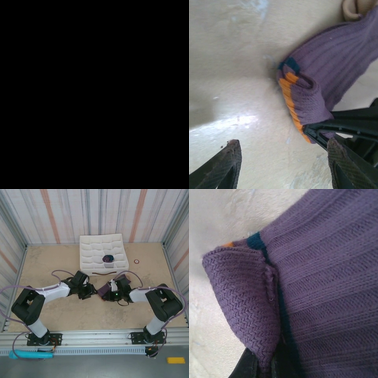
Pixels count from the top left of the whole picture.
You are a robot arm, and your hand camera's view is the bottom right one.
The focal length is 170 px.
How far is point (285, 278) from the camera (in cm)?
9.4
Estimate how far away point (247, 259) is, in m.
0.091
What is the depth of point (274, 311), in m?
0.088
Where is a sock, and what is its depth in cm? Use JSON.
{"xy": [332, 296], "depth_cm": 7.7}
